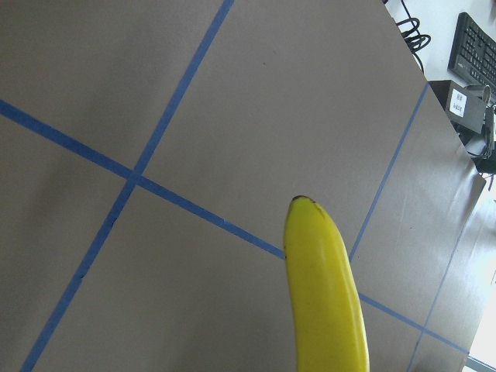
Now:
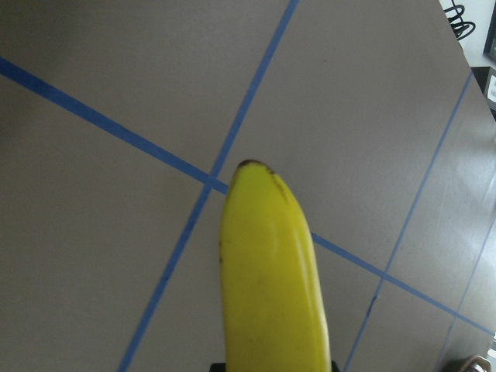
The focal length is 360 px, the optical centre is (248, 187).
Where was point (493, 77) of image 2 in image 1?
[455, 91]
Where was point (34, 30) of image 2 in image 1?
out of view
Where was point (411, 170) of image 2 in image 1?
[365, 178]
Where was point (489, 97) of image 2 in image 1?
[451, 110]
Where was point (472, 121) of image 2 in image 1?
[431, 132]
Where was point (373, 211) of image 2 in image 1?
hidden
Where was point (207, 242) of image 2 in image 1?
[132, 240]
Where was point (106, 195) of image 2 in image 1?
[13, 186]
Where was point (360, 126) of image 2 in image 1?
[305, 130]
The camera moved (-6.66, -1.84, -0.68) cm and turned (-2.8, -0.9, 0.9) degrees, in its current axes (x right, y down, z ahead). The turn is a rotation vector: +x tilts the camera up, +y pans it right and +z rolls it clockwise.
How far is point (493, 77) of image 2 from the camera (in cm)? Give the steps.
Same point in image 1: (455, 91)
Lens distortion: small
Corrected for the turn = (455, 91) rotated by (2.8, 0.9, -0.9) degrees = (464, 68)
Parallax in x = 464 - 493 = -29 px
Pixels from centre = 464 - 248 = 216 px
Depth = (focal length * move right - pixels from centre * move ahead) / parallax = (360 * (-6.66) - 216 * (-0.68)) / (-29) = (-2397.6 - (-146.88)) / (-29) = -2250.72 / (-29) = 77.6 cm
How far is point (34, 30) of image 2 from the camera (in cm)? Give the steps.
Same point in image 1: out of view, so can't triangulate
Depth by eye: about 24.3 cm
